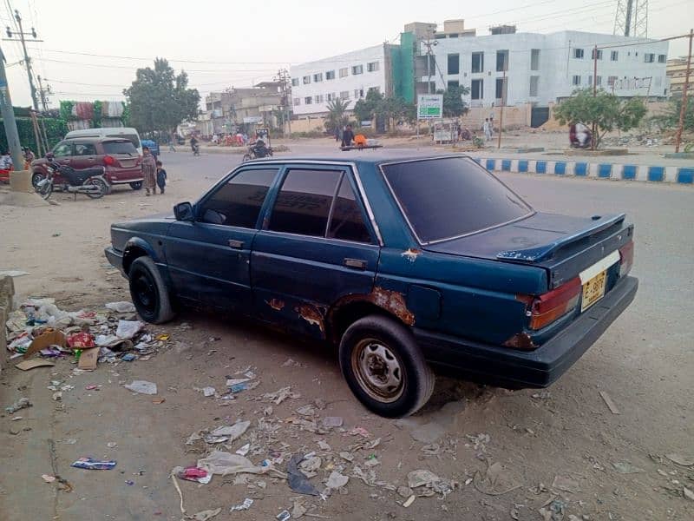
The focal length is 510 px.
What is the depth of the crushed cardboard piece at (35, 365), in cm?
422.7
